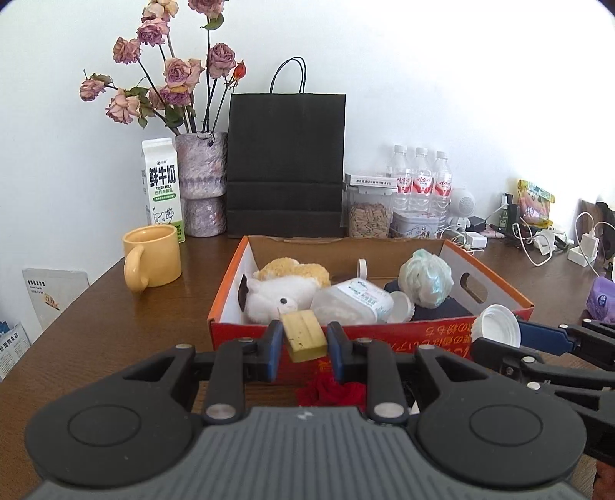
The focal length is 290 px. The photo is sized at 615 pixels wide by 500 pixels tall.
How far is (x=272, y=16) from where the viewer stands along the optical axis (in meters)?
0.546

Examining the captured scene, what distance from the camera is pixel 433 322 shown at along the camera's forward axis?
222 millimetres

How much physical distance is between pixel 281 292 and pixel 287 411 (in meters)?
0.240

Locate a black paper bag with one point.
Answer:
(286, 165)

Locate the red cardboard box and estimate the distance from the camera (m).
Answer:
[441, 333], 0.230 m

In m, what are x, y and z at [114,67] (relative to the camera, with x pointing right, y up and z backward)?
(-0.549, 0.544, -0.550)

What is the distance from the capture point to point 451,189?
2.432 ft

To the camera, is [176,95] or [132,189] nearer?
[176,95]

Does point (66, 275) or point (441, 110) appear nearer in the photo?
point (441, 110)

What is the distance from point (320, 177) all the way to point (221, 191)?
221 millimetres

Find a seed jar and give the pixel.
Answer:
(370, 215)

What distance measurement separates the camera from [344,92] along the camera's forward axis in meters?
0.636

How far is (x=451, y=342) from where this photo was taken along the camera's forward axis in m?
0.236

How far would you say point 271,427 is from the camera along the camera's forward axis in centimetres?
5.3

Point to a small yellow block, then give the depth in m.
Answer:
[304, 335], 0.140 m

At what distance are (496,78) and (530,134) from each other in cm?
22.3

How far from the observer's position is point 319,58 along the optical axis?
23.61 inches

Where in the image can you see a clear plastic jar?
[353,302]

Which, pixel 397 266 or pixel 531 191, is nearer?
pixel 397 266

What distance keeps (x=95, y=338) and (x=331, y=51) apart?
773 mm

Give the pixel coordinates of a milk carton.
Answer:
[161,184]

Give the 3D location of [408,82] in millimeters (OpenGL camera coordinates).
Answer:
(273, 465, -627)

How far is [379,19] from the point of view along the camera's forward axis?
0.555 m
